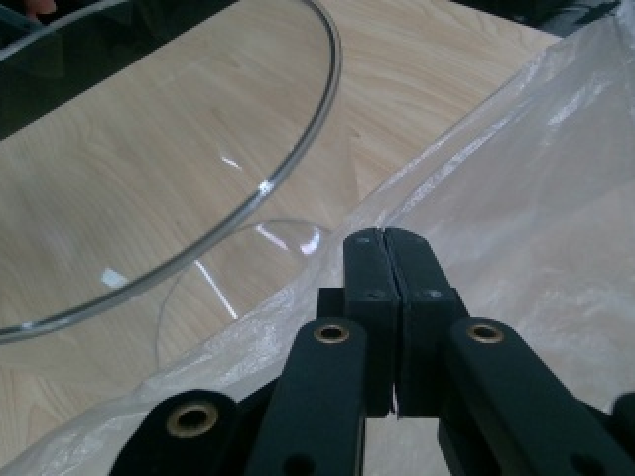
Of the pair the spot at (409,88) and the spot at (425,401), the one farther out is the spot at (409,88).
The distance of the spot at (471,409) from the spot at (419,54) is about 379 millimeters.
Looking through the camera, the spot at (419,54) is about 380 millimeters away.
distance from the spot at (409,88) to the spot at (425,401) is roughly 325 millimeters
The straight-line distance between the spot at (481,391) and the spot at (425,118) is 304 millimeters.
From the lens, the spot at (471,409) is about 60 millimeters away.
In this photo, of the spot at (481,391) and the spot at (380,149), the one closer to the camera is the spot at (481,391).
